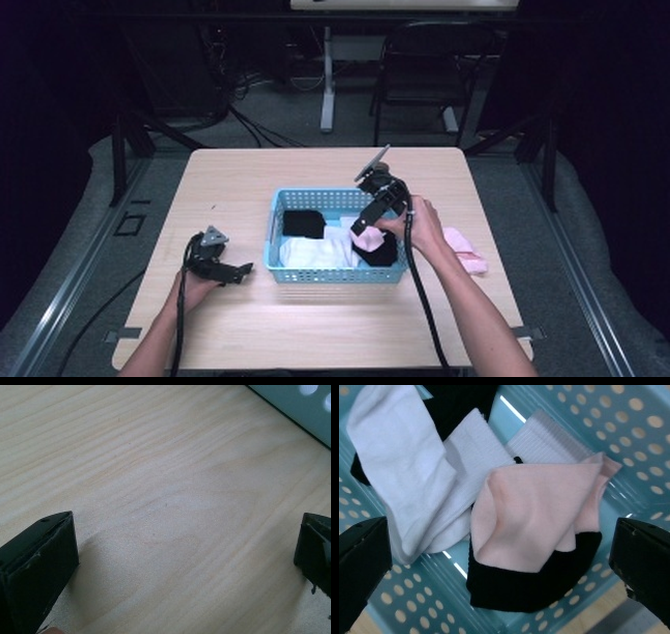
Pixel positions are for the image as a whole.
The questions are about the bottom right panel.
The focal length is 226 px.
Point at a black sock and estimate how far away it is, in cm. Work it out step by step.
Location: (519, 587)
Endpoints: (467, 580), (587, 569)
Size in the image = √((587 - 467)² + (580 - 569)²) = 121 px
Real size ≈ 9.8 cm
Depth = focal length · real size / size in the image = 226 · 9.8 / 121 = 18.3 cm
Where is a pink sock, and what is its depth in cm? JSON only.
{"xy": [535, 509], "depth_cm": 16.7}
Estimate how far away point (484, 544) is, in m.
0.167
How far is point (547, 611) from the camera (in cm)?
17.9
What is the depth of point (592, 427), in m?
0.181
